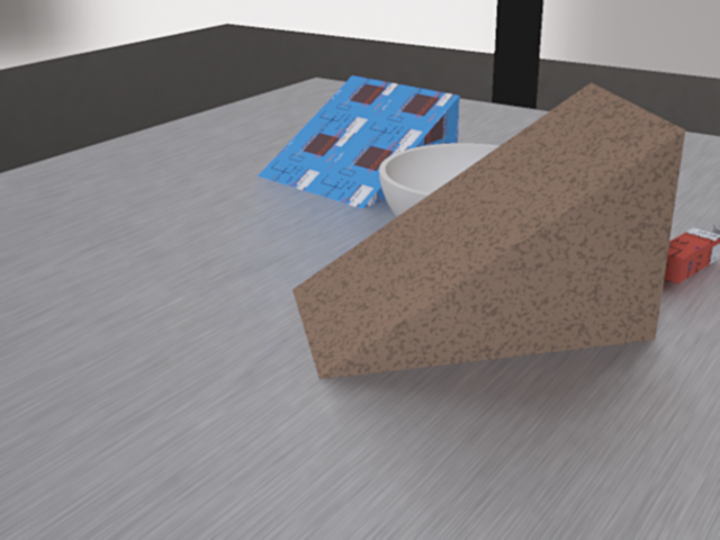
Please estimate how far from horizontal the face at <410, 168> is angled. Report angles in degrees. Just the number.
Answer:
75
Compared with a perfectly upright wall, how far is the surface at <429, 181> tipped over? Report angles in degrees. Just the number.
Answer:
29
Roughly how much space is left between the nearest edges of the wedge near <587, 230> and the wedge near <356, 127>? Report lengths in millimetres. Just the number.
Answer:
126
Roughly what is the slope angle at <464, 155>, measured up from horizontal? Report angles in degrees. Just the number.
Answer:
80
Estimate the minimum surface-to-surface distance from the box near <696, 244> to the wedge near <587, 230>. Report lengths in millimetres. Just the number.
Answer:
37
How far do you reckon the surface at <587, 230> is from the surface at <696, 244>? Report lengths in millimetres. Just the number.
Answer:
145
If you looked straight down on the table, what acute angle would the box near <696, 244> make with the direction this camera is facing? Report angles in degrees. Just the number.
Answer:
46
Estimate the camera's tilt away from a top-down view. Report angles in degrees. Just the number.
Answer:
65
